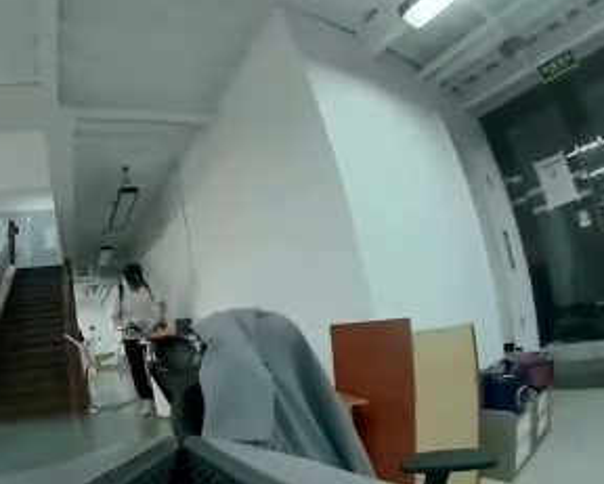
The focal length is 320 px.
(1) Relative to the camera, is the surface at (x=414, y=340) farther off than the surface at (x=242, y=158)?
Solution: no
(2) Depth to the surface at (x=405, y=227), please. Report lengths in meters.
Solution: roughly 1.80 m
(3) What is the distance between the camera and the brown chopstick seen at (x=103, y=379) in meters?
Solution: I don't see any brown chopstick in this image.
